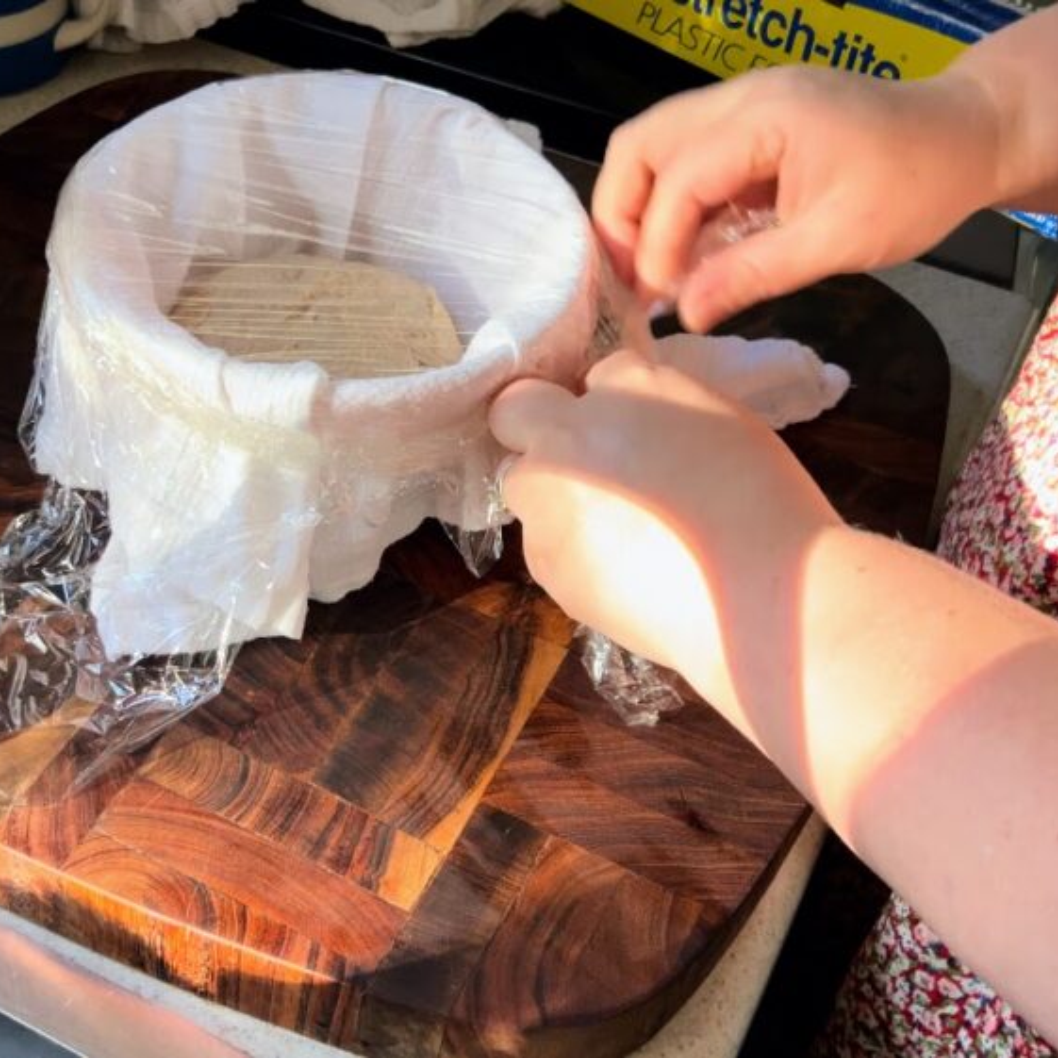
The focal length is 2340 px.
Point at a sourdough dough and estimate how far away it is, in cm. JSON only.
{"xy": [319, 315], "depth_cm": 91.9}
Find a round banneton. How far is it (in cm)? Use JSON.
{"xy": [334, 210], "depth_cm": 96.6}
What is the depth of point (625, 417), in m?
0.81
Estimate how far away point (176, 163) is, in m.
0.94
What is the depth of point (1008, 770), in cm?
68.9
